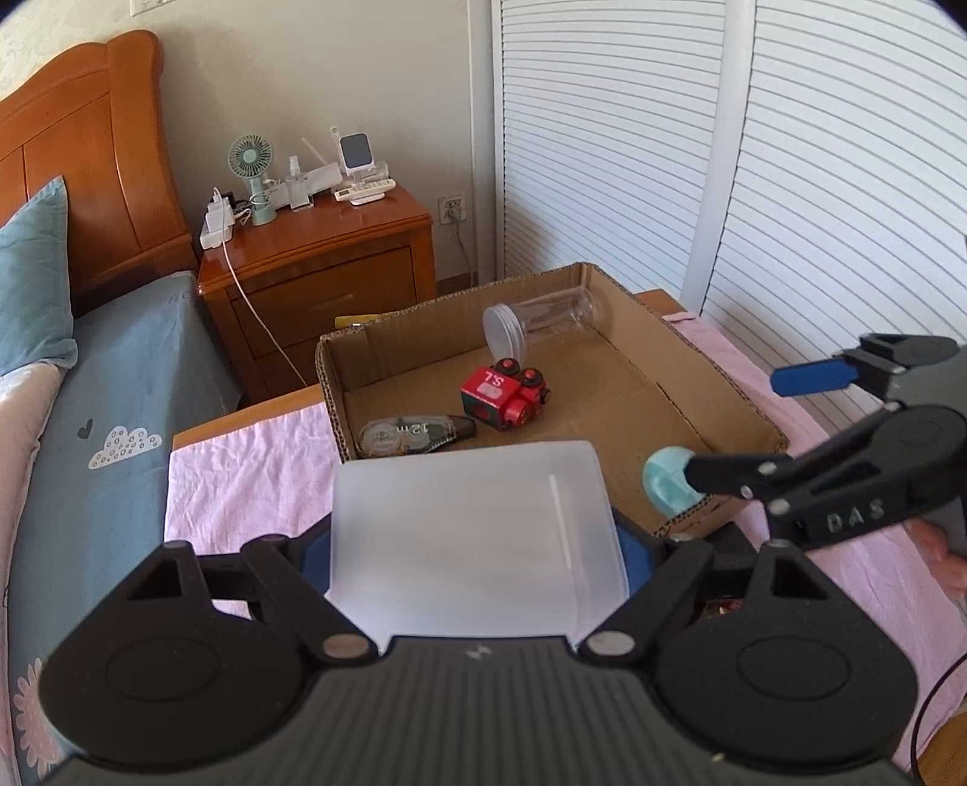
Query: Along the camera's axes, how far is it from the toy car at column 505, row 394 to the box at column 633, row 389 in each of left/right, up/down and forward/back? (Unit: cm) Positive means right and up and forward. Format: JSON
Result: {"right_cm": 10.9, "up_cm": 0.6, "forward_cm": 3.8}
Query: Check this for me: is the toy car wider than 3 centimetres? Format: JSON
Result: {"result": true}
